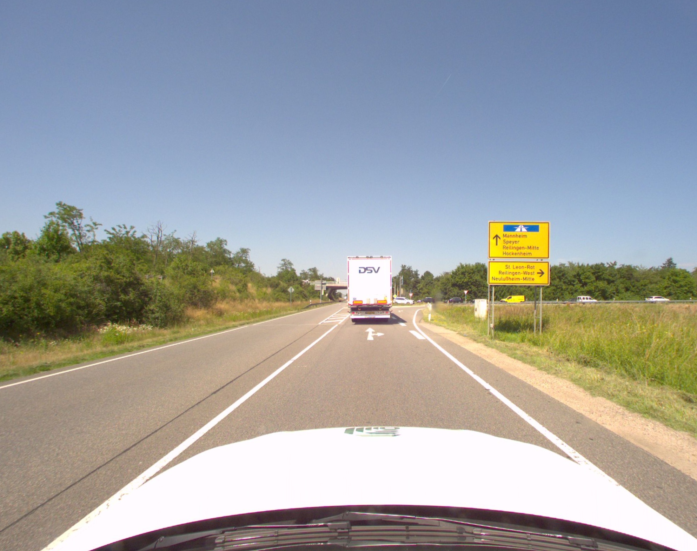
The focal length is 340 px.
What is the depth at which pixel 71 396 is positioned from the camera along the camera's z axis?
18.1 feet

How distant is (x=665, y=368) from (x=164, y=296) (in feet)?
71.1

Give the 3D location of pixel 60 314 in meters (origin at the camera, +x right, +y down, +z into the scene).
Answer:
(-11.29, 1.59, 14.02)

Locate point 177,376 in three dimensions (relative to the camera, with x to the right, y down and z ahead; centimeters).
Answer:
(-350, 207, 710)

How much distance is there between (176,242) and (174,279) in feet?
80.7

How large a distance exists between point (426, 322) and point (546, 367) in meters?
15.0

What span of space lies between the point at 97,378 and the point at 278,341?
5.97 metres

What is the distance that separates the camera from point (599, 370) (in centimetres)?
703

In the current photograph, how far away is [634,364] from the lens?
665 centimetres

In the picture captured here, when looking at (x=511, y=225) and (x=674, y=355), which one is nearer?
(x=674, y=355)

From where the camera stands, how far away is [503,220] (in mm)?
12458

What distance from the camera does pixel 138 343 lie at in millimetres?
12791

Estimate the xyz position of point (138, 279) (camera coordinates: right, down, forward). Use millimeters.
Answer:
(-12079, 278, 20477)

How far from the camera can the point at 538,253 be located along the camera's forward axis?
12.5 meters

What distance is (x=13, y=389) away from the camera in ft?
20.6

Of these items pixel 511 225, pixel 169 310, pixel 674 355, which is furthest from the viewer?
pixel 169 310

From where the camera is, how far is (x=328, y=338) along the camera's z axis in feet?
43.4

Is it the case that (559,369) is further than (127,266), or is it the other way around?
(127,266)

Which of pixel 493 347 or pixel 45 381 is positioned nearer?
pixel 45 381

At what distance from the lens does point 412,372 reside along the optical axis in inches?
264

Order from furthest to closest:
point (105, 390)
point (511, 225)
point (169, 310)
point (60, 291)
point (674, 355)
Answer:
point (169, 310) → point (60, 291) → point (511, 225) → point (674, 355) → point (105, 390)

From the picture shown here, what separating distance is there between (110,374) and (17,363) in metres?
4.08

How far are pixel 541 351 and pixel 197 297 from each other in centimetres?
2589
